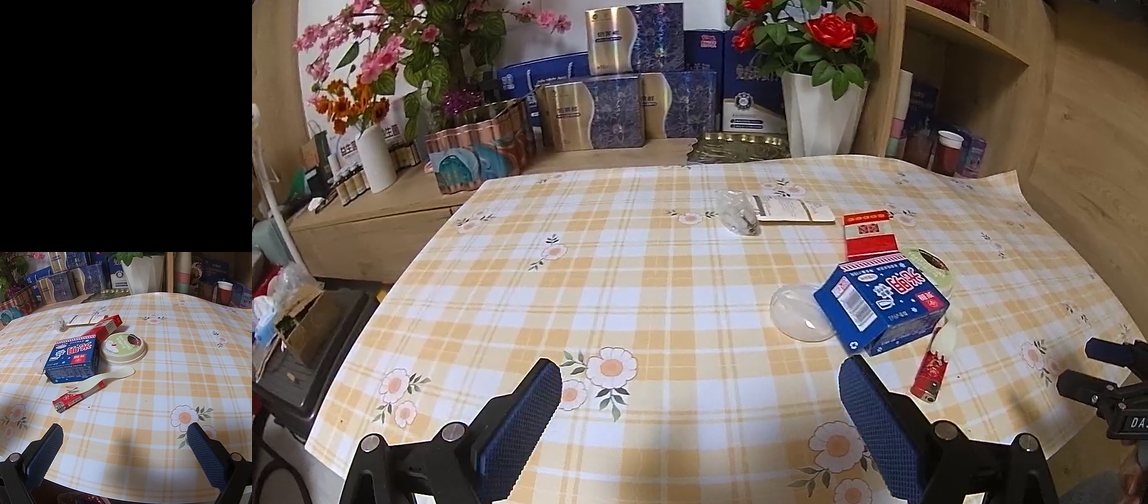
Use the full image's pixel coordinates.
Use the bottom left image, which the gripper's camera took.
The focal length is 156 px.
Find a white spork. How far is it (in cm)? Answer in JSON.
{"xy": [105, 377], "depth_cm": 23.2}
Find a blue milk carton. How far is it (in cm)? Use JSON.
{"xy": [74, 360], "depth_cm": 22.4}
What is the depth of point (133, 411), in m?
0.204
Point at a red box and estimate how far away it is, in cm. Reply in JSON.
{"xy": [104, 327], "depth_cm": 29.0}
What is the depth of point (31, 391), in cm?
24.5
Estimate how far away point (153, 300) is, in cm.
47.2
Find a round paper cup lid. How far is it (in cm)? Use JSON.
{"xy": [124, 349], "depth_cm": 26.7}
